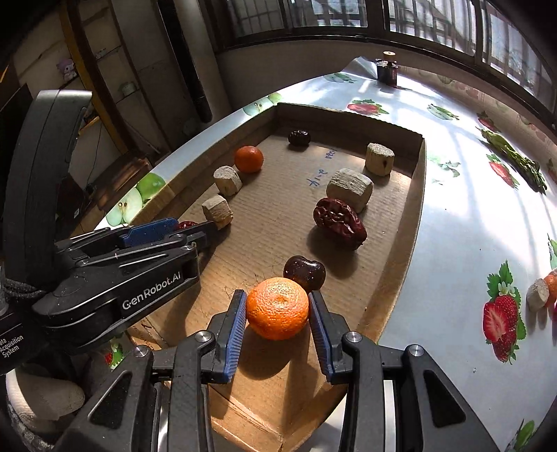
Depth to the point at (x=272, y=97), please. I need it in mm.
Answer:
312
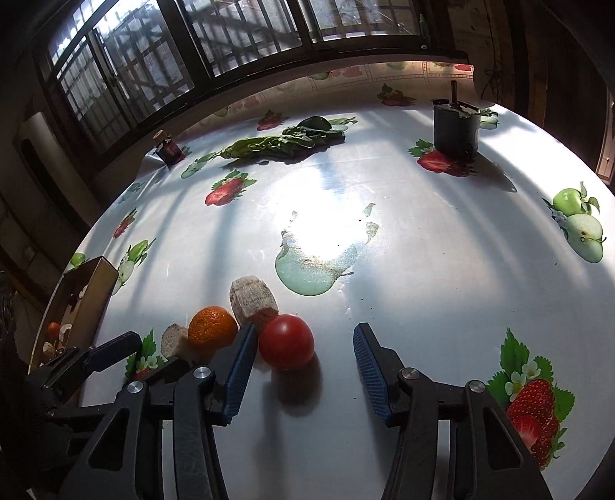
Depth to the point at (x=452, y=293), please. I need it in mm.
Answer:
124
